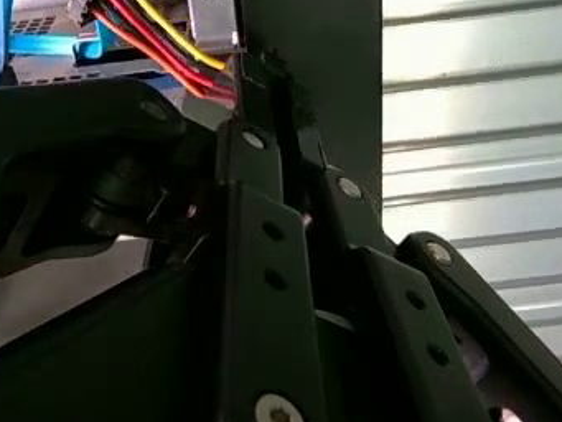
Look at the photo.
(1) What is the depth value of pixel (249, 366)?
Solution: roughly 7.2 centimetres
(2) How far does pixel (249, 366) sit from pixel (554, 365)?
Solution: roughly 6.0 centimetres
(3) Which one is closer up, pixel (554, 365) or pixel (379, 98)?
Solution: pixel (554, 365)
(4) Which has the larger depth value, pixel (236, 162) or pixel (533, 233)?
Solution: pixel (533, 233)
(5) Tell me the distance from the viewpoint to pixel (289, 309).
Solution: roughly 8.3 centimetres
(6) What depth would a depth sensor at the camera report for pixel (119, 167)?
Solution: roughly 10.7 centimetres
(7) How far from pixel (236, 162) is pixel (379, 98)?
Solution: roughly 8.0 centimetres
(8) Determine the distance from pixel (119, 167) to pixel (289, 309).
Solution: roughly 4.1 centimetres
